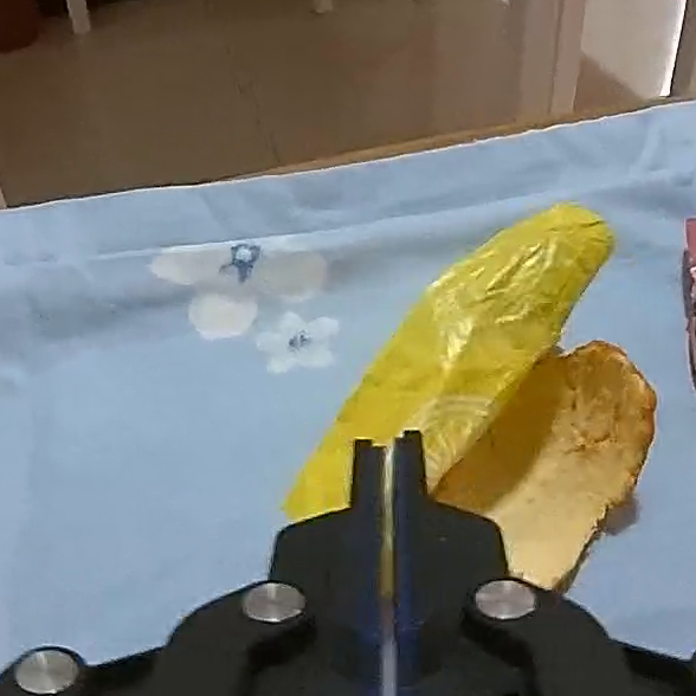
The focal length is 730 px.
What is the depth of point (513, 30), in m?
0.735
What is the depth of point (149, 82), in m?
1.347
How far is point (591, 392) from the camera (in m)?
0.155
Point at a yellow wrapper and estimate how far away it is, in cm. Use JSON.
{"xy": [476, 330], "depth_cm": 14.5}
